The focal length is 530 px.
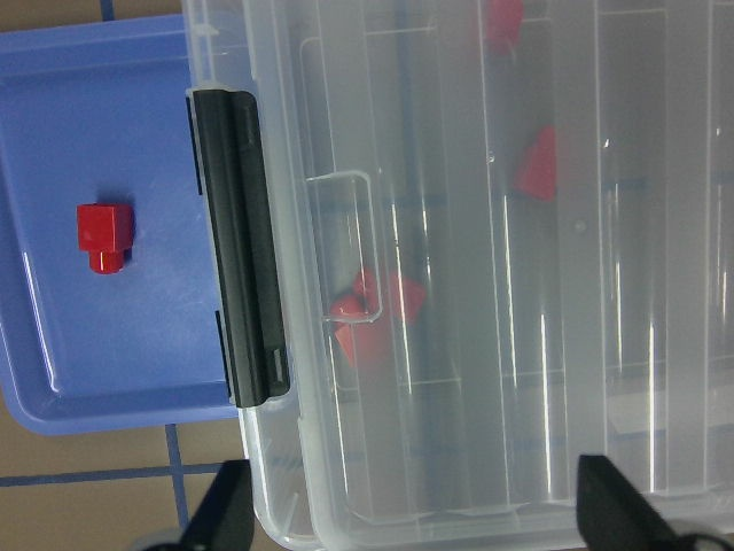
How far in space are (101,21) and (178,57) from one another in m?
0.068

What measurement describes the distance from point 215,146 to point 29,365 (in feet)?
1.060

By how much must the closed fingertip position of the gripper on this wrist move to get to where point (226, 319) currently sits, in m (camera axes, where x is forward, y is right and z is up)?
(0.136, -0.092, 0.034)

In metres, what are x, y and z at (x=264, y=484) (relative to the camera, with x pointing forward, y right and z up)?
(0.311, -0.062, -0.121)

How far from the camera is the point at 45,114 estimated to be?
0.438 meters

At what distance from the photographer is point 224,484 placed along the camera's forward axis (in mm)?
129

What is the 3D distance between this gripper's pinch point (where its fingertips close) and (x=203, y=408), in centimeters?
35.3

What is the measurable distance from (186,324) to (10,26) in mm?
279

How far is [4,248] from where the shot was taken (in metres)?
0.447

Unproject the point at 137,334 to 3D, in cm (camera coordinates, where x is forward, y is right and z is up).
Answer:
(47.4, -20.8, -5.1)

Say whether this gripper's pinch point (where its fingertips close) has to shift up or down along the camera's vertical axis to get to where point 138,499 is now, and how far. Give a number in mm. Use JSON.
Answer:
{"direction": "down", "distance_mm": 155}

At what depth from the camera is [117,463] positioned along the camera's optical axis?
1.639 feet

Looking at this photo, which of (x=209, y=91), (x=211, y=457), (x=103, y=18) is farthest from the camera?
(x=211, y=457)

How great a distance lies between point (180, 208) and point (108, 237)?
0.061 meters

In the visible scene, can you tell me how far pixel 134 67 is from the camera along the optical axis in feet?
1.417

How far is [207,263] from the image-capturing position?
1.518 feet

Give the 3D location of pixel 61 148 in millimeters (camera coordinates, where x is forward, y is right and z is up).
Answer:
(444, -258, 108)

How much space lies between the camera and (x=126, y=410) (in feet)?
1.547

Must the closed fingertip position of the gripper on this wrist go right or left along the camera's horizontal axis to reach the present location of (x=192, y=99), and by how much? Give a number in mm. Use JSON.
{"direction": "left", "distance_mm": 106}

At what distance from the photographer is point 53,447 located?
49.5 centimetres

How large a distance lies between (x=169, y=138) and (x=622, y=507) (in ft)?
1.402

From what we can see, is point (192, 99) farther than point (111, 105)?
No

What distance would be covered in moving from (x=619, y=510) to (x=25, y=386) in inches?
19.57

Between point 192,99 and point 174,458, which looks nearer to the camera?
point 192,99

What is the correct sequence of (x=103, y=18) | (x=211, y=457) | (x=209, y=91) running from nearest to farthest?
(x=209, y=91), (x=103, y=18), (x=211, y=457)

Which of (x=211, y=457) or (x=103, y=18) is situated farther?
(x=211, y=457)

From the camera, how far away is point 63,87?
1.426 feet
